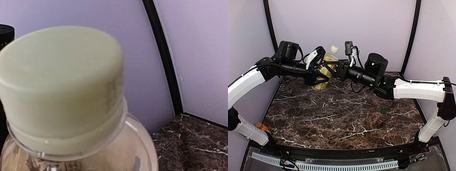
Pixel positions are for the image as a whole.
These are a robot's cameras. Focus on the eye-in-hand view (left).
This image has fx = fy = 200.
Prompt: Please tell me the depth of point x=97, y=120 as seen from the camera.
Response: 7.3 centimeters

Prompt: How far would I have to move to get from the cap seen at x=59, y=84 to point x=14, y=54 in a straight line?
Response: 2.8 centimeters

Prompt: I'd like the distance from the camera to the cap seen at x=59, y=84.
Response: 6.4 centimeters

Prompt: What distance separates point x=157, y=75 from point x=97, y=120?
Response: 75.3 centimeters

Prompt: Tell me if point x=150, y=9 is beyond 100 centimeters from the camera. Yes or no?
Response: no

